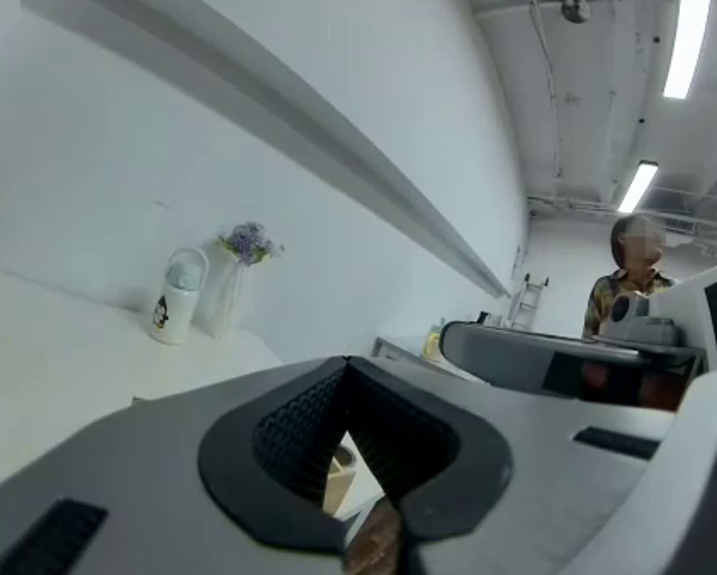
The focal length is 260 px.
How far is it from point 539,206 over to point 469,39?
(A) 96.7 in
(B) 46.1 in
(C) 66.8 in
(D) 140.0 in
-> (D)
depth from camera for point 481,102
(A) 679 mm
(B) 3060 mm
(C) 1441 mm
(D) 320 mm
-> (C)
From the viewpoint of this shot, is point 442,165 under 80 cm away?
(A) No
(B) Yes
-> (A)
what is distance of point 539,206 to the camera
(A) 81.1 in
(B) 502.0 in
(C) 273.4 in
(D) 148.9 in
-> (D)
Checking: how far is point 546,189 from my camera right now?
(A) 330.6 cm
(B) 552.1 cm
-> (A)
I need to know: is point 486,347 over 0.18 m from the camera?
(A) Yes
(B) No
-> (B)
